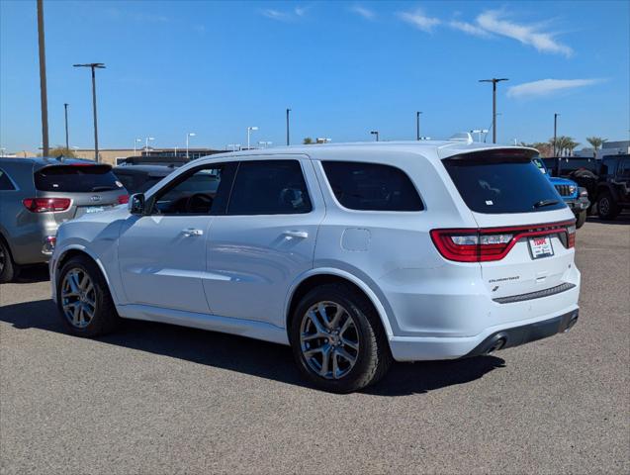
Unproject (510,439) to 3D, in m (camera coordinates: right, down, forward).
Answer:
(1.14, 1.17, 3.89)

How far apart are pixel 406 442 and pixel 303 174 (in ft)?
6.99

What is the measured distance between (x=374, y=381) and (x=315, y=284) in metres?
0.80

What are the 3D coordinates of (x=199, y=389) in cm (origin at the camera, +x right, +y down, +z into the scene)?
(-84, 110, 486)

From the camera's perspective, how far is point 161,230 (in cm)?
577

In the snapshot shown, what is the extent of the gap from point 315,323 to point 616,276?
6501 millimetres

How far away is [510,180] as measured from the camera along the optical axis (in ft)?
15.4

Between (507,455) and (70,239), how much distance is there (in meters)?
4.56

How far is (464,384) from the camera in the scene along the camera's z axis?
16.1 ft

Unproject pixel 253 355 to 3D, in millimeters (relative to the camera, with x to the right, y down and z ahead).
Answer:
(-524, 1009, 5734)

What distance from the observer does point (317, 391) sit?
480cm

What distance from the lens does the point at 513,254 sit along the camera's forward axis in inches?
172

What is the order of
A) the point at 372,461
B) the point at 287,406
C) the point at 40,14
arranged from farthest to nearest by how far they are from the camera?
the point at 40,14
the point at 287,406
the point at 372,461

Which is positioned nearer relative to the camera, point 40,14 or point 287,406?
point 287,406

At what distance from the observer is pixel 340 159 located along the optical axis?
4.90 metres

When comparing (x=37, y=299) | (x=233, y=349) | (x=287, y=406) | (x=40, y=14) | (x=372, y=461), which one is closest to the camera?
(x=372, y=461)

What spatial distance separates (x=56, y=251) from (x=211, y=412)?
3074mm

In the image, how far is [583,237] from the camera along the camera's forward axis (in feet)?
49.4

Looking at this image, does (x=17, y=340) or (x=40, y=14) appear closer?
(x=17, y=340)

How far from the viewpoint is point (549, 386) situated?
483 centimetres

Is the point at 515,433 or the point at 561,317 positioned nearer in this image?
the point at 515,433

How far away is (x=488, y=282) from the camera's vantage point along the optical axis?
4250 millimetres

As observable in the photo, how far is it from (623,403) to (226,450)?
8.72ft
